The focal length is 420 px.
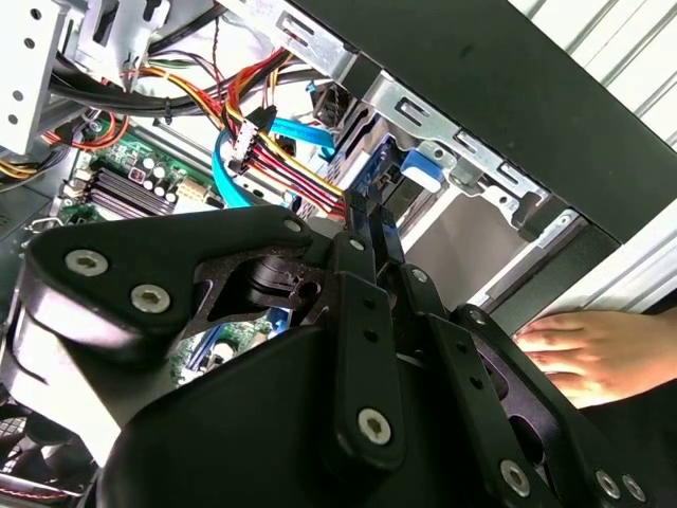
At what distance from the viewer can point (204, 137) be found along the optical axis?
314 mm

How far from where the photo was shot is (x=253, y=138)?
0.481ft

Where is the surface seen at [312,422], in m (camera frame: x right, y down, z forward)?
(-0.004, 0.028, 0.068)

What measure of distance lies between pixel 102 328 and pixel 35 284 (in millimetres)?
12

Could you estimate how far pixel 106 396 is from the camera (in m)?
0.064

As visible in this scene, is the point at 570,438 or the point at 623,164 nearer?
the point at 570,438

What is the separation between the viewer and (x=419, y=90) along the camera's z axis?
137mm

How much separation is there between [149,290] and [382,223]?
93 mm

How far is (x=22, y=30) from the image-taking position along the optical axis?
0.136 m

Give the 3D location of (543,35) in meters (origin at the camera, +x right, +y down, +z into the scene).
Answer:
(0.064, -0.067, 0.128)

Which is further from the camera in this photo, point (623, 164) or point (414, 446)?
point (623, 164)

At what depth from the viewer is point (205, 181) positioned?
324 millimetres

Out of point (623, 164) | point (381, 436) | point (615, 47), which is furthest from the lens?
point (615, 47)

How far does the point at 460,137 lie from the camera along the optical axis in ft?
0.493

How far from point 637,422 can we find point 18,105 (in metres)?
0.683

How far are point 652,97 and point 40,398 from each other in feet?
1.301

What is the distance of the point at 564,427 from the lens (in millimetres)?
91

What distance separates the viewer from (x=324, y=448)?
0.207 feet

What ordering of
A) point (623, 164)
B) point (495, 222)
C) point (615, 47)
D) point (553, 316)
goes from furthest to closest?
point (553, 316) > point (615, 47) > point (495, 222) > point (623, 164)

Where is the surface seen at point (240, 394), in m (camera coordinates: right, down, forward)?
(-0.016, 0.023, 0.067)

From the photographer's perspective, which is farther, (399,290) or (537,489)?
(399,290)

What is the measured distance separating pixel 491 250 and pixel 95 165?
0.927 feet

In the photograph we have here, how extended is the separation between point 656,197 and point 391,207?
0.101 m
